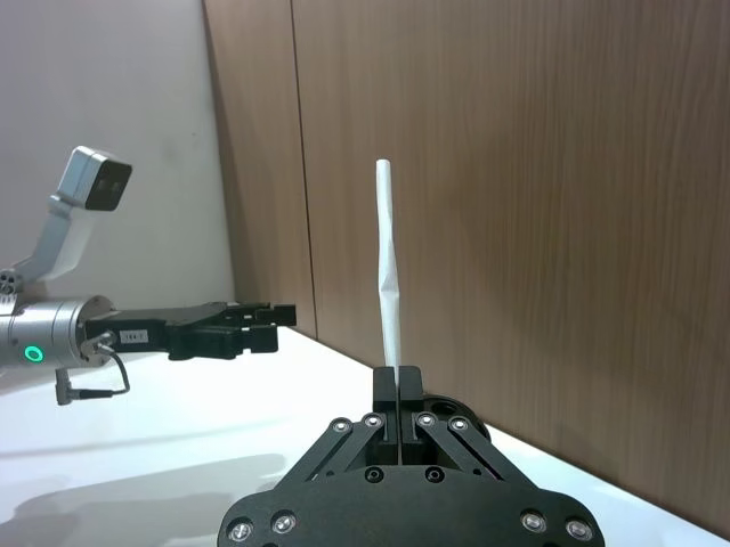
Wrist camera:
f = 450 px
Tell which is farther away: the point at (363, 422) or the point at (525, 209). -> the point at (525, 209)
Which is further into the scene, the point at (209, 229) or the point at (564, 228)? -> the point at (209, 229)
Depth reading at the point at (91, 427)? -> roughly 57.0 centimeters
